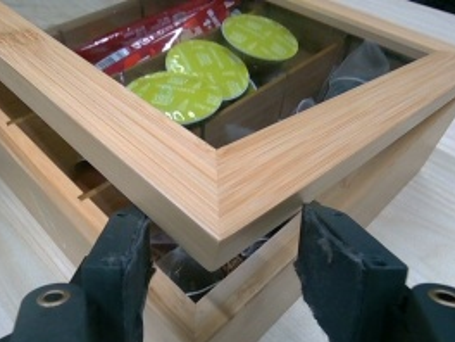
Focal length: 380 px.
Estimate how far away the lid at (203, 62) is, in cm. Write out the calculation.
Actual span ≈ 5.2 cm
Opposite edges: (174, 47), (247, 86)
Apparent span = √((247 - 174)² + (86 - 47)²) = 83 px
Distance from the camera = focal length × actual span / apparent span = 380 × 5.2 / 83 = 23.8 cm
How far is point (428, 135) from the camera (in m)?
0.212
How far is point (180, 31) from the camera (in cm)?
25.1
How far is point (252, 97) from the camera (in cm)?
20.5
